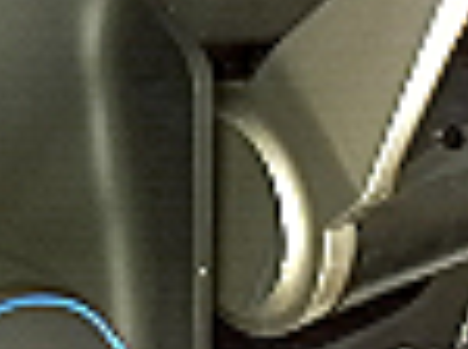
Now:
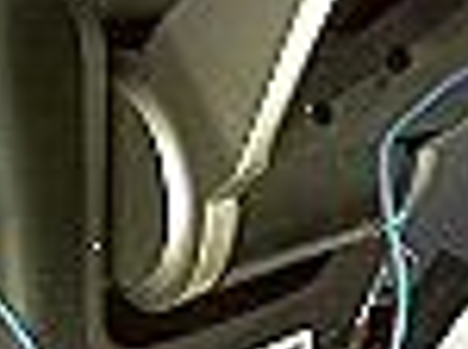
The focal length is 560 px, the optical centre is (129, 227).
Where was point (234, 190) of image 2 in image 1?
[354, 215]
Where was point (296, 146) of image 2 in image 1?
[423, 171]
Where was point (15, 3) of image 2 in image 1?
[122, 38]
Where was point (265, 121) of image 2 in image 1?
[390, 148]
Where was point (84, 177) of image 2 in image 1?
[192, 205]
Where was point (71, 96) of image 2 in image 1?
[180, 126]
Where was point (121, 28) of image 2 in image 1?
[214, 53]
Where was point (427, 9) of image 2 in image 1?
out of view
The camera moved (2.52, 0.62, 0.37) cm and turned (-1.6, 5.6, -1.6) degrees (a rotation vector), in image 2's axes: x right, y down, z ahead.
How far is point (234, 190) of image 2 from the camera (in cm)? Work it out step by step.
Match in image 1: (354, 215)
Lens distortion: small
With the camera's turn undone = (354, 215) rotated by (1.6, -5.6, 1.6) degrees = (293, 205)
Shift in x = 293 - 234 = 59 px
Pixels from centre = 293 - 129 = 164 px
Depth = (focal length * move right - pixels from centre * move ahead) / shift = (560 * 2.52 - 164 * 0.37) / 59 = (1411.2 - 60.68) / 59 = 1350.52 / 59 = 22.9 cm
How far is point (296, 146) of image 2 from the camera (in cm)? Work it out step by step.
Match in image 1: (423, 171)
Lens distortion: small
With the camera's turn undone = (423, 171) rotated by (1.6, -5.6, 1.6) degrees = (359, 165)
Shift in x = 359 - 296 = 63 px
Pixels from centre = 359 - 129 = 230 px
Depth = (focal length * move right - pixels from centre * move ahead) / shift = (560 * 2.52 - 230 * 0.37) / 63 = (1411.2 - 85.1) / 63 = 1326.1 / 63 = 21.0 cm
